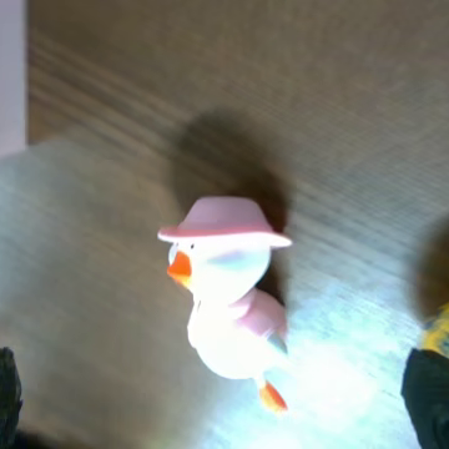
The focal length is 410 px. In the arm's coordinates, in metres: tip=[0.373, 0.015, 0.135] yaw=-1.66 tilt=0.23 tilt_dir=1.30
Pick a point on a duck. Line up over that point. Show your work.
Duck: at (223, 241)
Where the gripper would land: (273, 189)
Error right in the image ≈ -0.017 m
Error up in the image ≈ -0.011 m
Image right, in the arm's axes = (cos(yaw), sin(yaw)) = (cos(-1.66), sin(-1.66)) = (-0.089, -0.996)
Image up, in the arm's axes = (-sin(yaw), cos(yaw)) = (0.996, -0.089)
Move = error right * image right + error up * image up = -0.017 * (-0.089, -0.996) + (-0.011) * (0.996, -0.089) = (-0.009, 0.018) m
New position = tip + move = (0.373, 0.015) + (-0.009, 0.018) = (0.364, 0.033) m
Length of the move = sqrt((-0.009)^2 + 0.018^2) = 0.02012 m
Already lined up (within 0.02 m)? 0.02012 >= 0.02, so no
